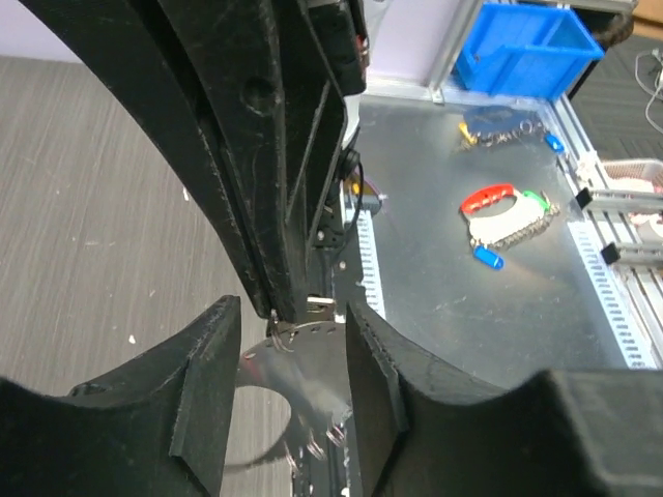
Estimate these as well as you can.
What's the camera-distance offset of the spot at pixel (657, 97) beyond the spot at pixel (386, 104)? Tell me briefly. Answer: My estimate is 1917 mm.
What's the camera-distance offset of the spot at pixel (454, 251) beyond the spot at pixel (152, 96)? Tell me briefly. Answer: My estimate is 587 mm.
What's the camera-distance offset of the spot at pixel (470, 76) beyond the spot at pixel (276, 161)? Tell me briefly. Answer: My estimate is 787 mm.
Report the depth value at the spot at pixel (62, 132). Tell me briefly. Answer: That's 673 mm.
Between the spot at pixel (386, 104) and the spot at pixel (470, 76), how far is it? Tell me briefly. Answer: Somewhere around 187 mm.
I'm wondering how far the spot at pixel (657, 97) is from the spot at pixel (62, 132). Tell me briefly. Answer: Straight line: 3227 mm.
